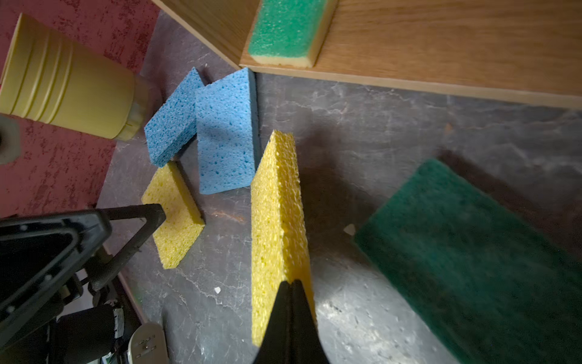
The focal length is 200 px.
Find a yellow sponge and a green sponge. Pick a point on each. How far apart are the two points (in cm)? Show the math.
Yellow sponge: at (178, 231), depth ≈ 24.9 cm
Green sponge: at (492, 287), depth ≈ 10.1 cm
Difference across the image ≈ 23.3 cm
Depth difference = 24.9 − 10.1 = 14.8 cm
Straight-line distance = √(difference across the image² + depth difference²) = √(23.3² + 14.8²) = 27.6 cm
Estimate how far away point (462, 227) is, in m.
0.11
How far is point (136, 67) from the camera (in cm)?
47.6
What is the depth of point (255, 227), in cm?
15.8
